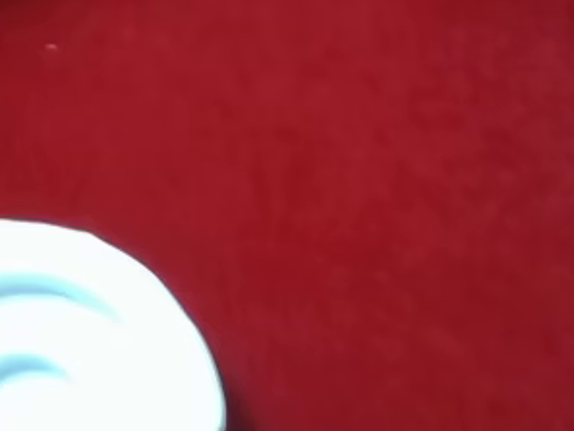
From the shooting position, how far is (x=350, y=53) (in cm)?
37.9

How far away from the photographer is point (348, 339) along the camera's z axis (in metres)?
0.35

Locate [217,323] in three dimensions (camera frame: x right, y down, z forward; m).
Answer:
(-0.020, 0.032, 0.345)

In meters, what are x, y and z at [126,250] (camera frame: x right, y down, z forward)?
(-0.048, 0.010, 0.347)

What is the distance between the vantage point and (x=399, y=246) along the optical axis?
0.36m

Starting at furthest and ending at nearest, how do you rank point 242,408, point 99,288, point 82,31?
point 82,31 > point 242,408 > point 99,288

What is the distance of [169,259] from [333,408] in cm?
6.5

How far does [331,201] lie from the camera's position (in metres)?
0.36

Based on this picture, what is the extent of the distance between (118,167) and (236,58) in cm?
5.2

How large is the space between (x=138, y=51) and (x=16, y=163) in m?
0.05

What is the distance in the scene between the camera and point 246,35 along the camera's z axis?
37.5 centimetres

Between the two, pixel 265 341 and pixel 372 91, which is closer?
pixel 265 341

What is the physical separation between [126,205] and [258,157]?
0.04 m

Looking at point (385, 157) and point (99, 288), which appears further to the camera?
point (385, 157)

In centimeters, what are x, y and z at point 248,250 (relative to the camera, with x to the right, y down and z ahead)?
(-1.2, 1.0, 35.3)

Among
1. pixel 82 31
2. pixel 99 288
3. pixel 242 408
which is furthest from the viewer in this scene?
pixel 82 31

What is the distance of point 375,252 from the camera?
360mm

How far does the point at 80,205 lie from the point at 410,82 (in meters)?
0.11

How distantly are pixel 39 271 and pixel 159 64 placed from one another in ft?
0.30

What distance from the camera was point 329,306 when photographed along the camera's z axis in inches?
13.87

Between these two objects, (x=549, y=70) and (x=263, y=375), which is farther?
(x=549, y=70)

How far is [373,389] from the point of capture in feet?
1.14

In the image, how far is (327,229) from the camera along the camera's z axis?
359 millimetres
